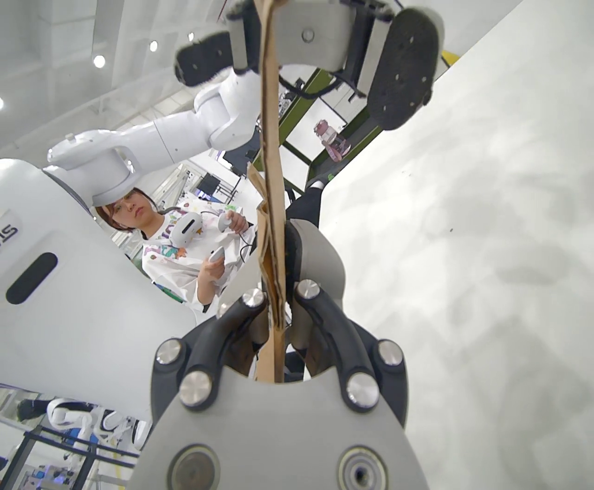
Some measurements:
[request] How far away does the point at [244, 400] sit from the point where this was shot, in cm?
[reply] roughly 5.6 cm
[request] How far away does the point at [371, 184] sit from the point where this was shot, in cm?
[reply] roughly 47.1 cm
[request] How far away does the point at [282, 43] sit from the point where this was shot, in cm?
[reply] roughly 14.1 cm
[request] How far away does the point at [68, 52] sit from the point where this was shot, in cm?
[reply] roughly 324.1 cm
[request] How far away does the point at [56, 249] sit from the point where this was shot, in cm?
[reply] roughly 26.6 cm
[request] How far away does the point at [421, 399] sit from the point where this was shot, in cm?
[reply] roughly 20.7 cm
